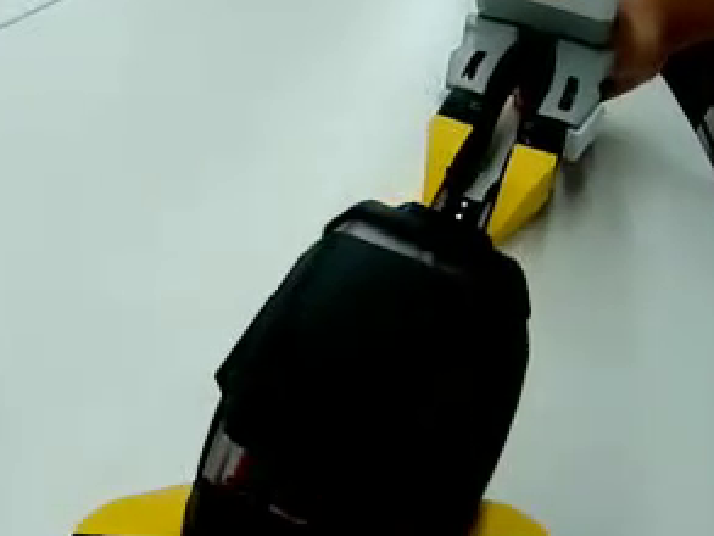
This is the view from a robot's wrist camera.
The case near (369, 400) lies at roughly 7.0 centimeters from the camera.
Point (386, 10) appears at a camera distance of 42.9 centimeters.
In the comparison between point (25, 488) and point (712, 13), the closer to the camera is point (25, 488).
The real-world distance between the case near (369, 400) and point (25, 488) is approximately 11.1 centimeters.
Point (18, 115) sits 22.3 centimeters from the camera.
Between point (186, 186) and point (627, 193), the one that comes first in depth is point (186, 186).
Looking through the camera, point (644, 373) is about 18.9 centimeters away.
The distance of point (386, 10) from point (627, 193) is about 27.5 centimeters.
